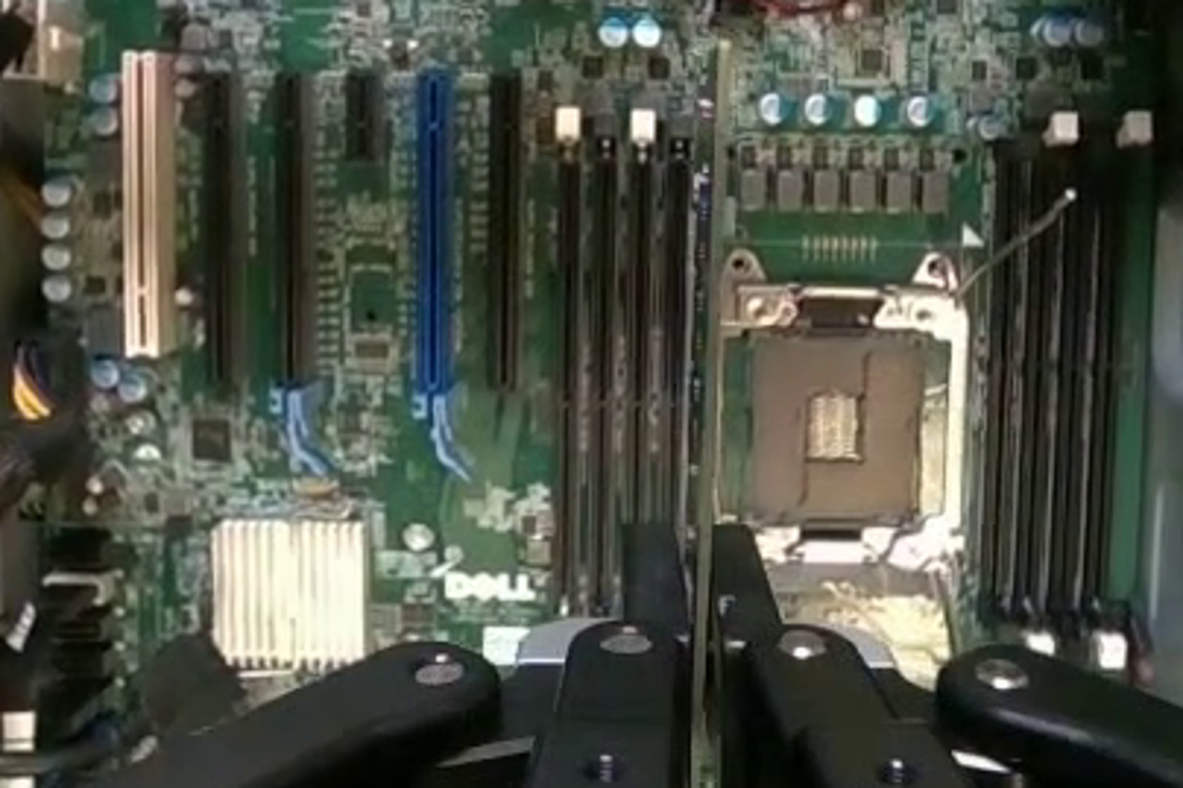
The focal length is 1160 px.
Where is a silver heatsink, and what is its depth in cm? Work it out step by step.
Pixel: (294, 587)
Opposite edges: (289, 514), (289, 672)
Apparent span = 672 - 514 = 158 px
True span ≈ 4.7 cm
Depth = focal length * true span / apparent span = 1160 * 4.7 / 158 = 34.5 cm
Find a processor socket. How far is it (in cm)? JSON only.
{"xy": [836, 429], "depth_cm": 33.5}
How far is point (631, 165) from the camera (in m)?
0.328
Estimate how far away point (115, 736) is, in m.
0.280
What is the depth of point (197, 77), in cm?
32.6
